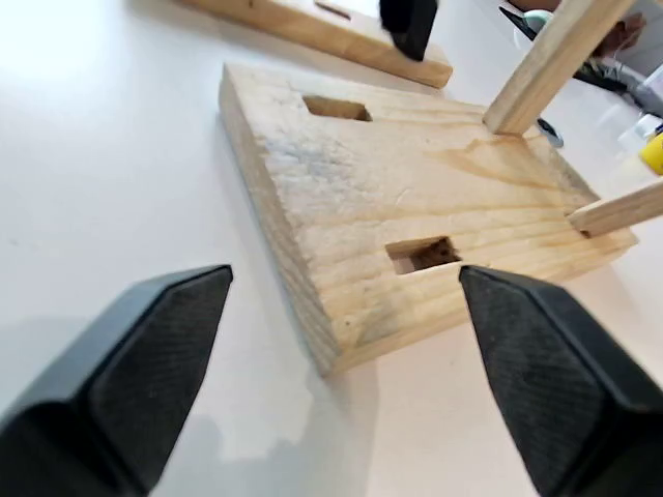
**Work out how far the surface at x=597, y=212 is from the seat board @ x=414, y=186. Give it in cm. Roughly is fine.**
~12cm

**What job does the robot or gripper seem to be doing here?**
Assembling wooden parts

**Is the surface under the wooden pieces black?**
No, it is white.

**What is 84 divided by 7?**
12

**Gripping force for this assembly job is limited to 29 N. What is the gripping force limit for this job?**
29 N

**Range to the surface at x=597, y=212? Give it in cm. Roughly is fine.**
~18cm

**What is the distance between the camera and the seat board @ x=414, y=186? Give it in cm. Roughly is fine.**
~15cm

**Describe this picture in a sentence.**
A pale wooden board with two empty rectangular slots and two wooden bars standing in it rests on a white surface, with dark gripper fingers in the foreground.

